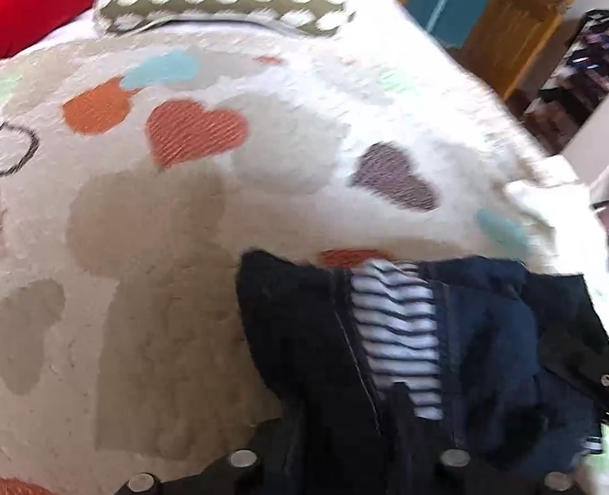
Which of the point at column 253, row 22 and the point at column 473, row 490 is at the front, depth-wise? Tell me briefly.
It's the point at column 473, row 490.

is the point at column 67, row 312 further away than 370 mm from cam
nope

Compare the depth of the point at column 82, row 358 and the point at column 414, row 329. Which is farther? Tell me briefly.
That would be the point at column 82, row 358.

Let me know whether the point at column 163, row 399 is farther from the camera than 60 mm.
yep

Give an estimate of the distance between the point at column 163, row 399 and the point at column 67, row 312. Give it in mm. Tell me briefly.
Just about 77 mm.

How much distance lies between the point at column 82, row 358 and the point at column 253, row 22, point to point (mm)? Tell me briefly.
Around 495 mm.

